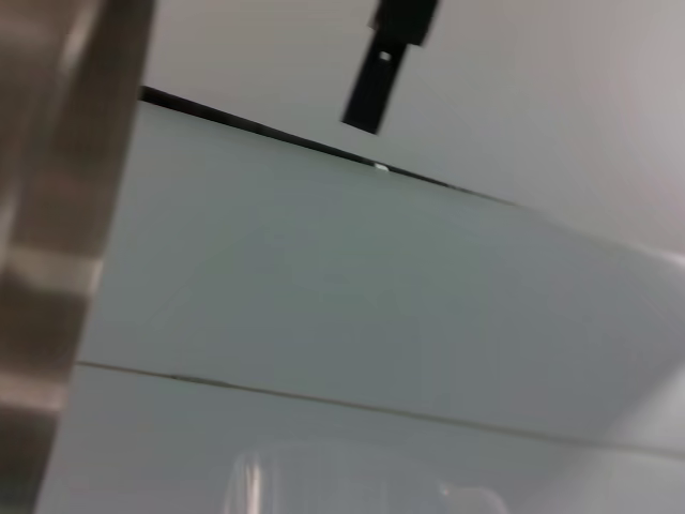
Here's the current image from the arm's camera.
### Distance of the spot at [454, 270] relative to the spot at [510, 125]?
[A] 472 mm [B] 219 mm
[B]

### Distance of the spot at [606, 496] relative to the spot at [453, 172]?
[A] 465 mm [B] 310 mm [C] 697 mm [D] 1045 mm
[A]

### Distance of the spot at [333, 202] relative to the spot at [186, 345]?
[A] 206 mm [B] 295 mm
[B]

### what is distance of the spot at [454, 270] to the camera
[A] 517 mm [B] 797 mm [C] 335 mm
[B]

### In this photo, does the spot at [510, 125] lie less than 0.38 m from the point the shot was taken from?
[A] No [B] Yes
[A]

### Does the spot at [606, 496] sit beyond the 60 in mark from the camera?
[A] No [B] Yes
[A]

